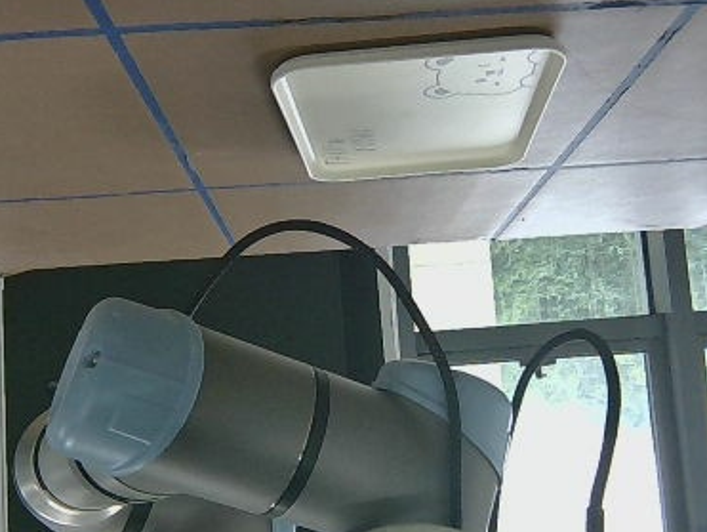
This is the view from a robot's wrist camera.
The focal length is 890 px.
pixel (528, 143) camera range (inches): 34
pixel (540, 84) depth from viewpoint (inches): 29
pixel (239, 180) distance from viewpoint (inches): 38
pixel (599, 122) camera distance (inches): 34
